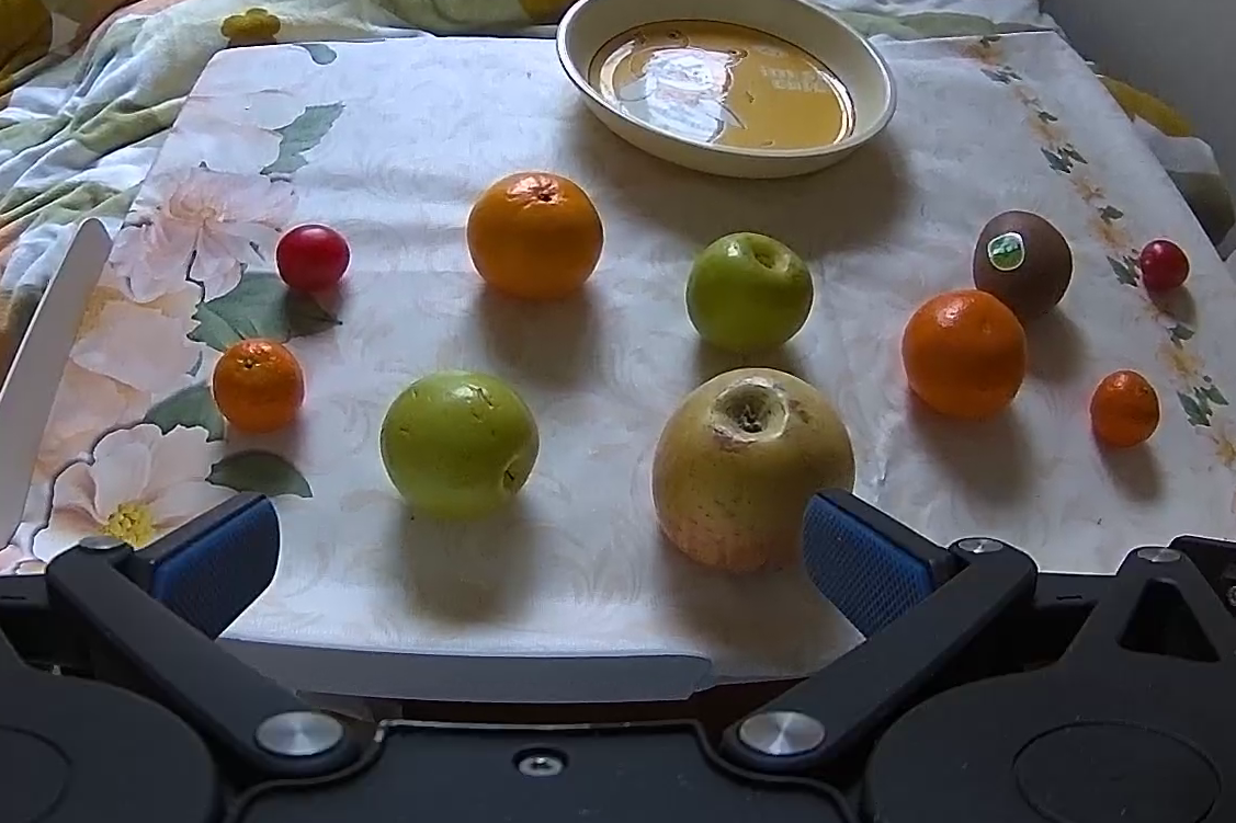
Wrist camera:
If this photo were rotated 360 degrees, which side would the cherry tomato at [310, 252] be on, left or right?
Left

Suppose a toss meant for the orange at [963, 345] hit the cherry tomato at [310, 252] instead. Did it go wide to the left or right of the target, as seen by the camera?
Left

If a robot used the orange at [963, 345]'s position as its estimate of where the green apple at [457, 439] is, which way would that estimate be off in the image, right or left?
Right

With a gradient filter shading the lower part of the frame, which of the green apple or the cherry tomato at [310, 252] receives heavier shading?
The green apple

